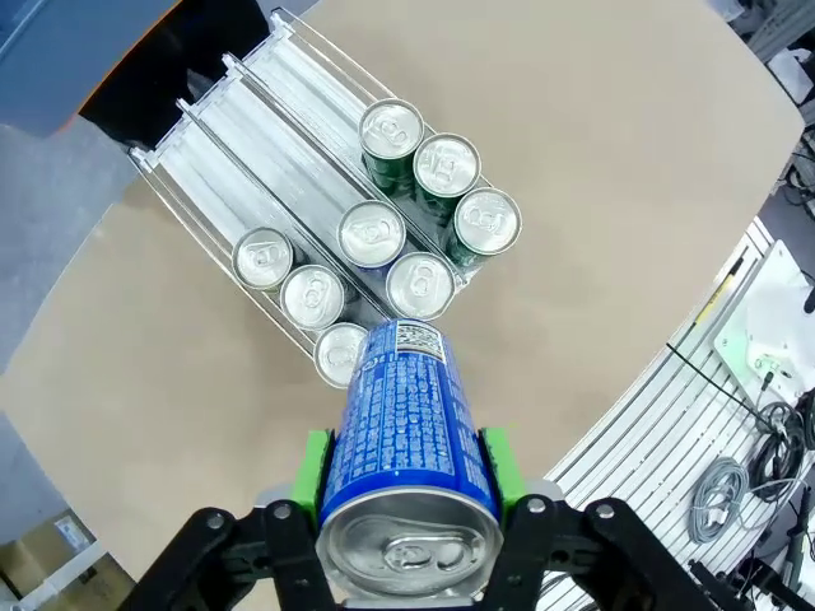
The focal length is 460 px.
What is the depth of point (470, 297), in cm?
48.1
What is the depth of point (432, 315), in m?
0.339
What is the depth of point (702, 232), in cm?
48.3
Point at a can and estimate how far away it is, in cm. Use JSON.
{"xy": [338, 346], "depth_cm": 35.2}
